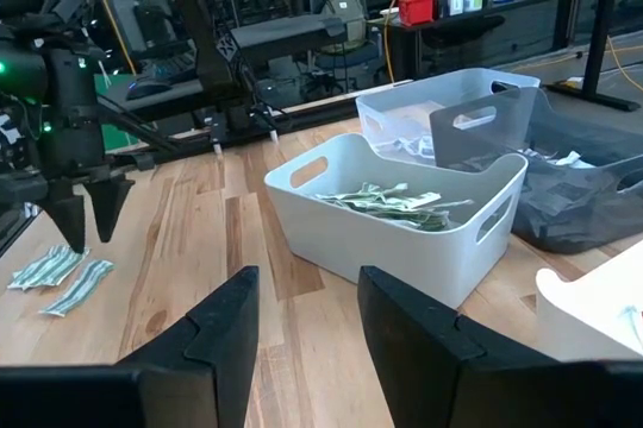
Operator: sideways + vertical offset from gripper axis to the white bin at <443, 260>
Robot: Right: 0.102 m, then down: 0.065 m
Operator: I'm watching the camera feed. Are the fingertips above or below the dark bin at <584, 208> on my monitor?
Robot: Below
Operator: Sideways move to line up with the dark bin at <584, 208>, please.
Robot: Right: 0.241 m
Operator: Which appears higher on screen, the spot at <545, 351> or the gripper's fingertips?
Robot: The gripper's fingertips
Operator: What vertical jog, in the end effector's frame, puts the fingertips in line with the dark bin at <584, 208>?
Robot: Down: 0.050 m
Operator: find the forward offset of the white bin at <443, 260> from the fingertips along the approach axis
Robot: ~0.138 m
